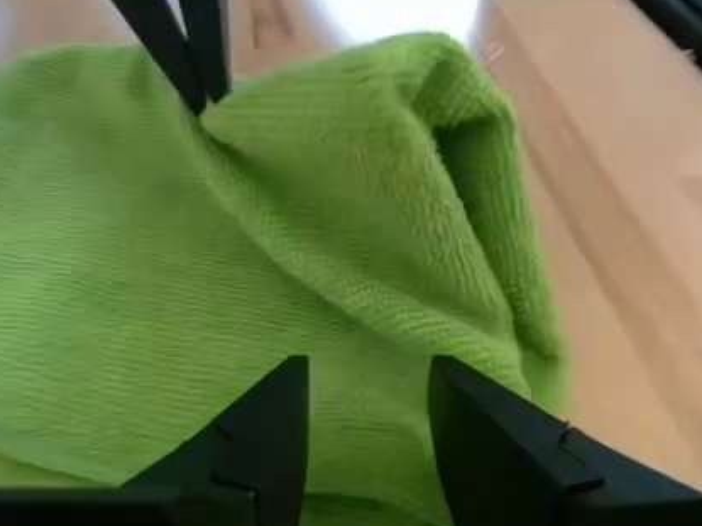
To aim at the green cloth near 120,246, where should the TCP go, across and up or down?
left by 7.1 centimeters, up by 1.1 centimeters
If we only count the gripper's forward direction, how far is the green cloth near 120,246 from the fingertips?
6.5 centimeters
